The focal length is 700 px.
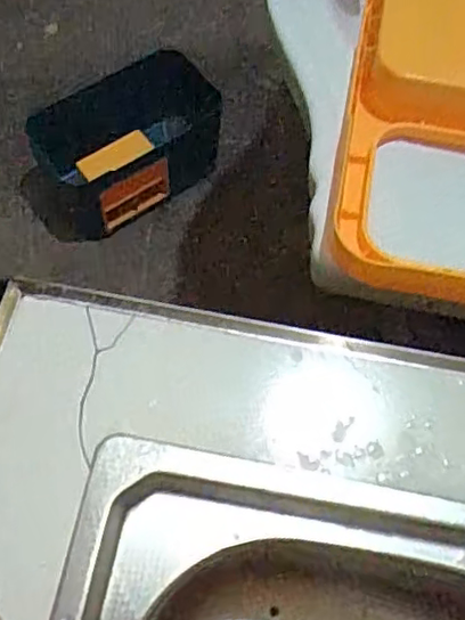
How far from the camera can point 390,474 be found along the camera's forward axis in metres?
0.480

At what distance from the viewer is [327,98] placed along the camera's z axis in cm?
77.5

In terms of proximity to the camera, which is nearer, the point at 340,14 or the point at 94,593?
the point at 94,593

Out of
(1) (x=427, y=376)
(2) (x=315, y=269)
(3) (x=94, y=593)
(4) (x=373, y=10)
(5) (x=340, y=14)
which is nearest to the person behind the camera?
(3) (x=94, y=593)

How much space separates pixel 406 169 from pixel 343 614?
380 millimetres

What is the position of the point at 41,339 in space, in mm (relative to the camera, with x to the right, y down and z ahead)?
(-138, 20, 521)

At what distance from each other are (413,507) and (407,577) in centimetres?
14.2

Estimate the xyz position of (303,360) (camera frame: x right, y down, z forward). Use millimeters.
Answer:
(52, 36, 512)

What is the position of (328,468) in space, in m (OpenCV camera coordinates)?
(0.065, 0.105, 0.480)

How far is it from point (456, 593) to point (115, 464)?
0.303 m

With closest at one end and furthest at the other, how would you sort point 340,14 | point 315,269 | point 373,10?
point 315,269
point 373,10
point 340,14

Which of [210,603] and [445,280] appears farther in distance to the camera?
[210,603]

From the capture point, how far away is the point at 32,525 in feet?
1.723

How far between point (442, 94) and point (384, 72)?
54 mm

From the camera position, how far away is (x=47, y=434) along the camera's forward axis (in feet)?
1.730

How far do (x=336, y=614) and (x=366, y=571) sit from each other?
47 millimetres

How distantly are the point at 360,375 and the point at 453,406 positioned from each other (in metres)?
0.068

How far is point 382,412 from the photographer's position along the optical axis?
19.65 inches

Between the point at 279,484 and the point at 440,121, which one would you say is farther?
the point at 440,121

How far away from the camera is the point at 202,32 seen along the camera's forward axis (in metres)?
0.595

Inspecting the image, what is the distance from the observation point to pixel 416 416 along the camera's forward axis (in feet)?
1.638

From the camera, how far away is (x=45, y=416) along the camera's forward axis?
526 millimetres

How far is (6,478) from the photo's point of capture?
0.526 m
